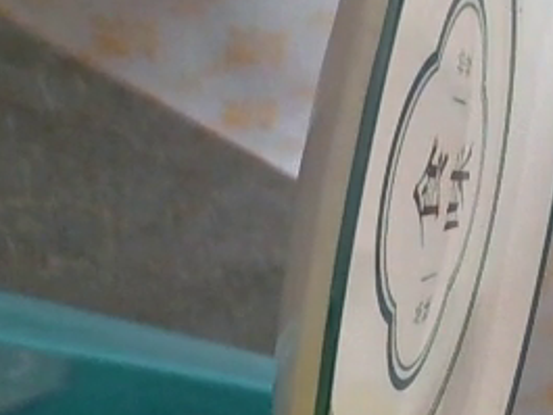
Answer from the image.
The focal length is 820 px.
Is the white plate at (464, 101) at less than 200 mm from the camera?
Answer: Yes
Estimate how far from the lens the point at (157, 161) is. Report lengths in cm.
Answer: About 62.5 cm
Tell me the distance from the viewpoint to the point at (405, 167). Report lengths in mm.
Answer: About 130 mm
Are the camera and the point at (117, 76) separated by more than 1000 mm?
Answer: No
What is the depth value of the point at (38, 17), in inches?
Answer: About 21.4 in
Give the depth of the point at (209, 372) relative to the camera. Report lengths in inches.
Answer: About 12.6 in
